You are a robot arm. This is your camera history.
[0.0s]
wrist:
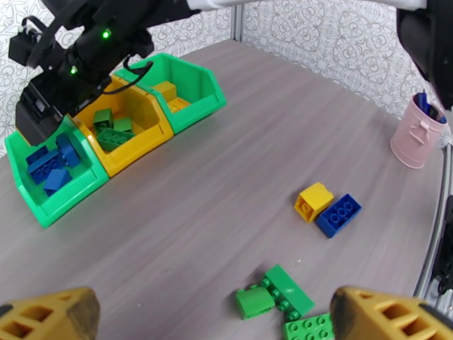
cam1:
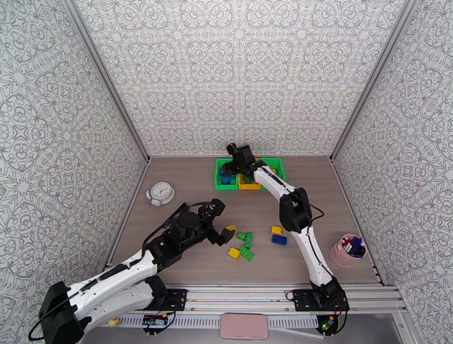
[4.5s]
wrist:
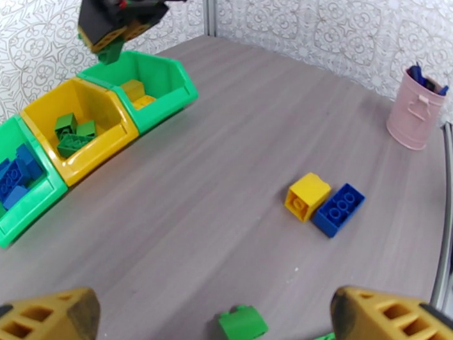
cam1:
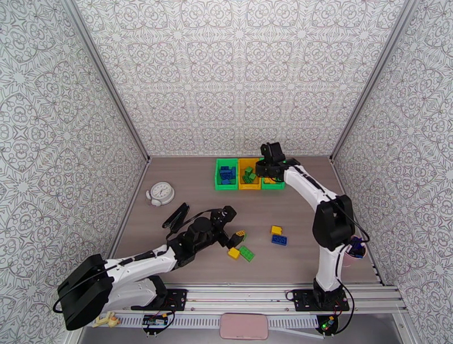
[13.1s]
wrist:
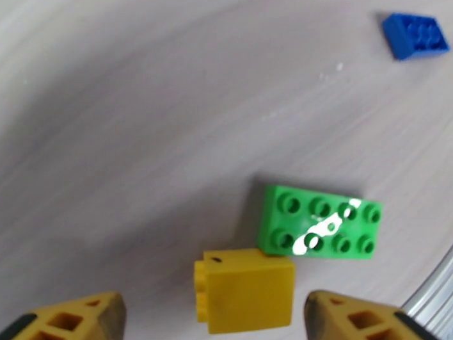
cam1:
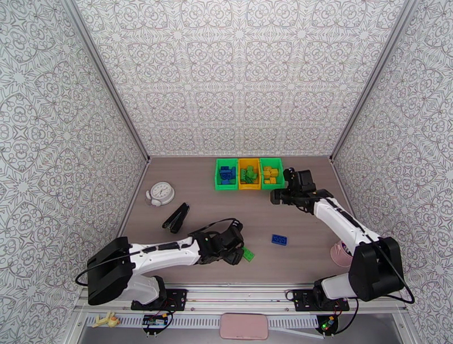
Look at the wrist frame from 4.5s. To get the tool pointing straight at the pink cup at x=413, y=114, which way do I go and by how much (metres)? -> Right 0.326 m, up 0.027 m
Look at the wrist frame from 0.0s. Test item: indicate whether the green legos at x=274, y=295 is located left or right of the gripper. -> Right
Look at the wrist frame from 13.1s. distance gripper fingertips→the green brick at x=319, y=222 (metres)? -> 0.062 m
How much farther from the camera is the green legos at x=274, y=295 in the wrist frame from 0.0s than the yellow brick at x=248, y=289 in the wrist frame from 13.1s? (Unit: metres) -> 0.151 m
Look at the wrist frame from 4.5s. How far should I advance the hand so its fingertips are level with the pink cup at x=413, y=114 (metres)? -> 0.270 m
